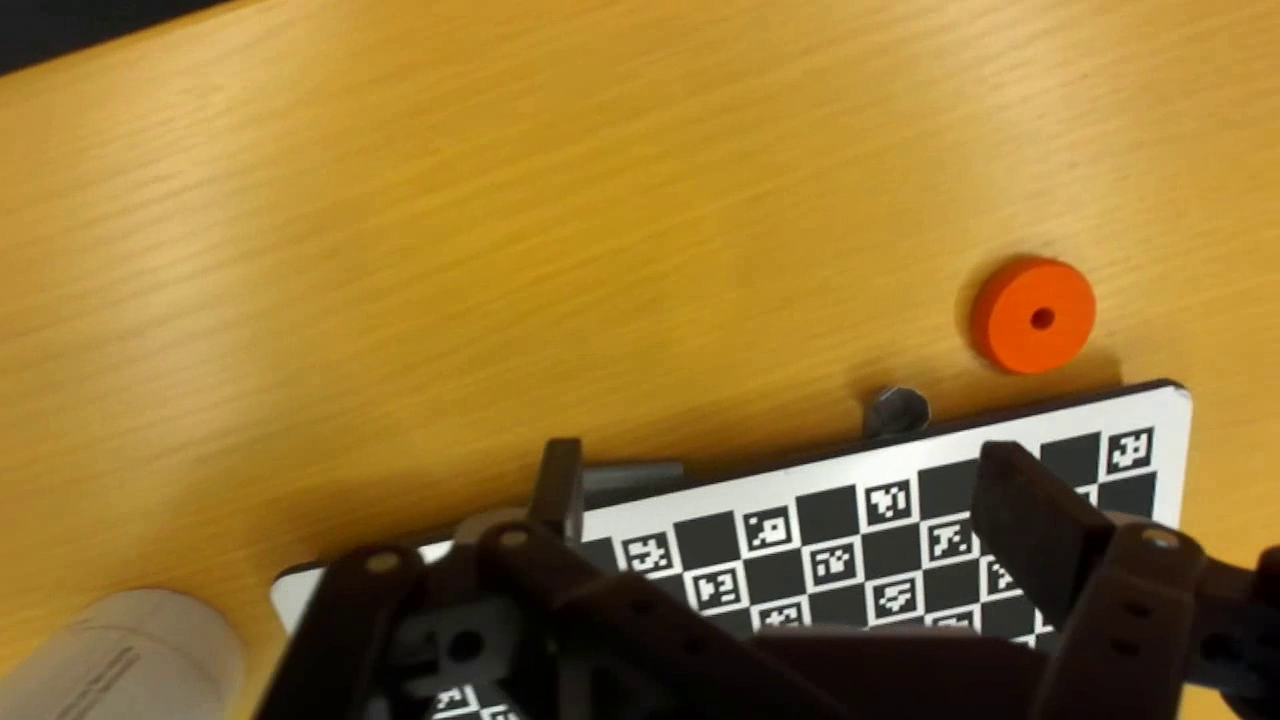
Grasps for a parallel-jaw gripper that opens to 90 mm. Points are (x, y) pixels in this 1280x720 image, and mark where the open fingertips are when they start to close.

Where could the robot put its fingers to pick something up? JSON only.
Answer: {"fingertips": [[941, 340], [1116, 294]]}

